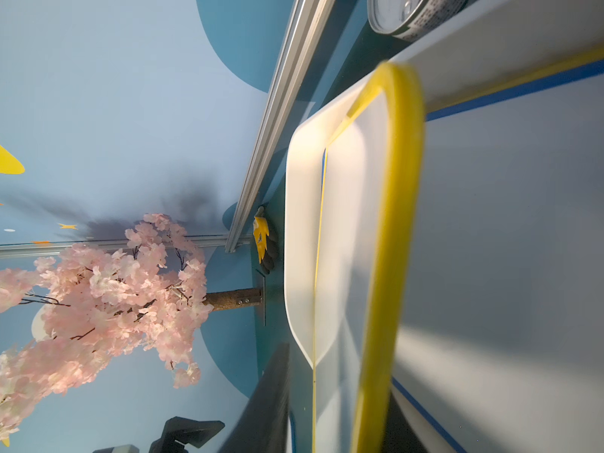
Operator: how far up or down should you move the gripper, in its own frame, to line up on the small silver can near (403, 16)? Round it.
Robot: Up: 5 inches
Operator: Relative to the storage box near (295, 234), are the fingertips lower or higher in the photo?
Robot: Lower
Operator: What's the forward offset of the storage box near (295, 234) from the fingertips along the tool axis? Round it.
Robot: 9 inches
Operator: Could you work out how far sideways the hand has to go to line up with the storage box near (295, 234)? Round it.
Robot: Left: 1 inch
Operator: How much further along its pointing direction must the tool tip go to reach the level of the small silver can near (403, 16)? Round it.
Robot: 5 inches
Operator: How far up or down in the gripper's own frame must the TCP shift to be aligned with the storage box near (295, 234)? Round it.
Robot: Down: 4 inches
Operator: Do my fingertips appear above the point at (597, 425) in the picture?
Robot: Yes
